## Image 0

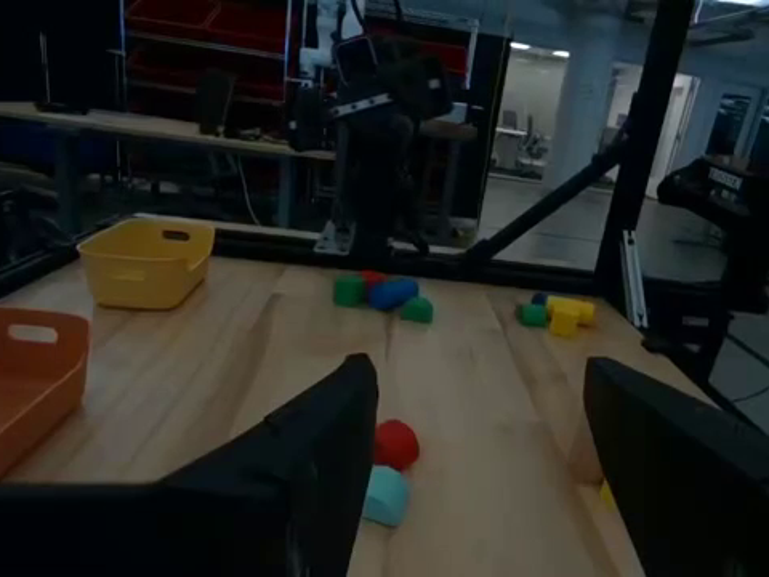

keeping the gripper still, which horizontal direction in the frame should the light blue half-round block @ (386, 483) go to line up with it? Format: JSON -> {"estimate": "right"}
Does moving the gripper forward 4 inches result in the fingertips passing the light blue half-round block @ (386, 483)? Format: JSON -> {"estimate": false}
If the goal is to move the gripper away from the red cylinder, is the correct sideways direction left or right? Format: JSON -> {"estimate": "right"}
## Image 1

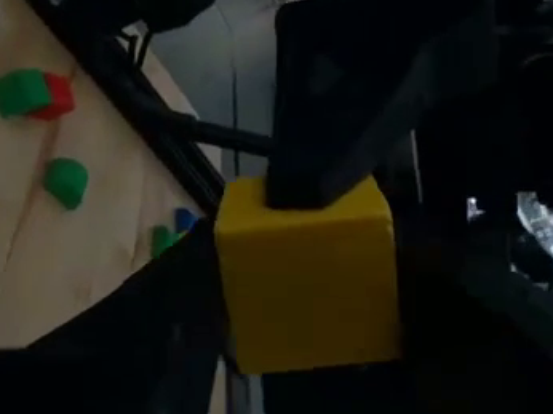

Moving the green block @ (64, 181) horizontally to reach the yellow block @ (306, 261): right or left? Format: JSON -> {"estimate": "right"}
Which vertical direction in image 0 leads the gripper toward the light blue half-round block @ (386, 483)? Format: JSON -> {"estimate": "down"}
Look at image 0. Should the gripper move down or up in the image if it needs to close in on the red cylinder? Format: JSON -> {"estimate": "down"}
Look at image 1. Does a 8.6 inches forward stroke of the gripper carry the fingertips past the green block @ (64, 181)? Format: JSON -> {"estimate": false}
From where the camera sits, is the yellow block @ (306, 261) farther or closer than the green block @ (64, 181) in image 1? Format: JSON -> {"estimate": "closer"}
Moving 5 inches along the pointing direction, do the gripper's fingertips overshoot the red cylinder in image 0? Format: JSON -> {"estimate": false}
